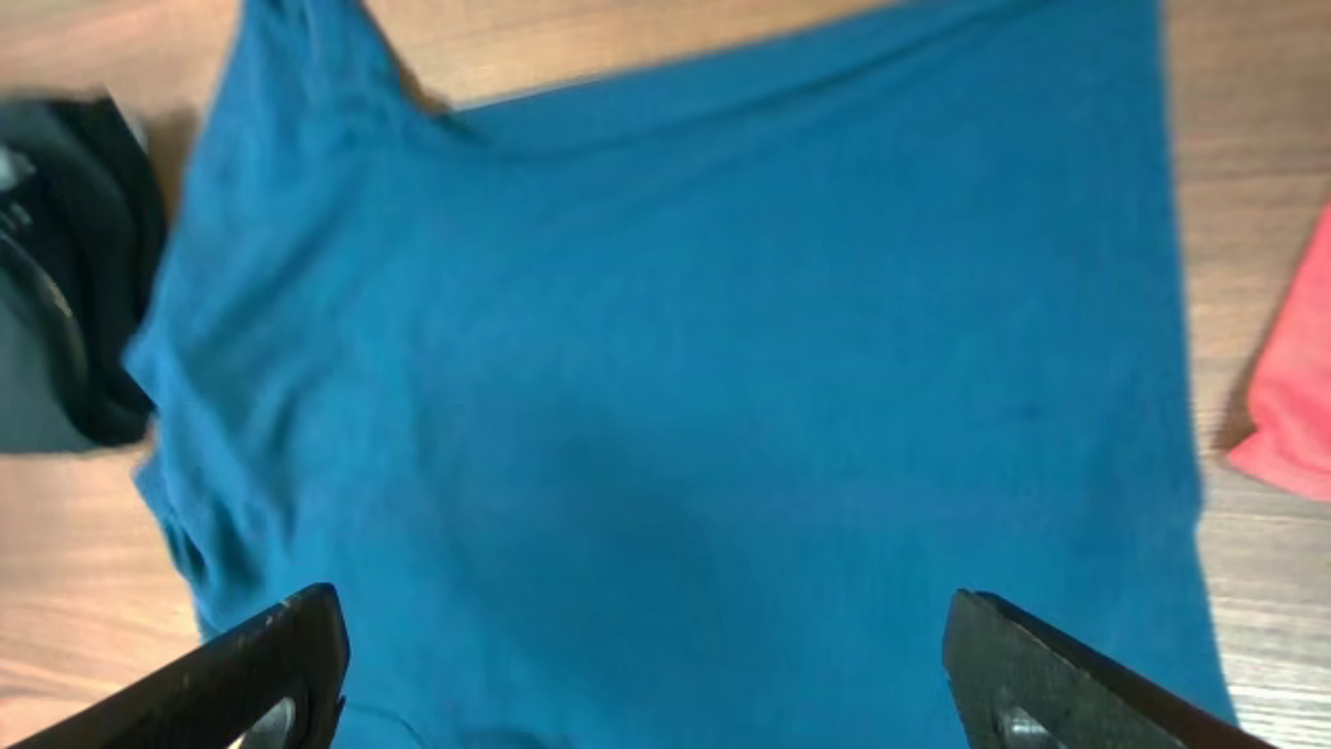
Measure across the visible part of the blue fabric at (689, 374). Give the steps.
Real size ≈ 65.2 cm
Endpoints: (138, 374), (1184, 374)
Apparent size = 1184 − 138 = 1046 px
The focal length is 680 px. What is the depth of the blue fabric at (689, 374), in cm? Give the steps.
Distance = focal length × real size ÷ apparent size = 680 × 65.2 ÷ 1046 = 42.4 cm
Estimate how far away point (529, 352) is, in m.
0.45
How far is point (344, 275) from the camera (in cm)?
49.4
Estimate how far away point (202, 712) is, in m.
0.06
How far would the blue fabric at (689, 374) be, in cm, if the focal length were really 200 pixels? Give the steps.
Distance = focal length × real size ÷ apparent size = 200 × 65.2 ÷ 1046 = 12.5 cm
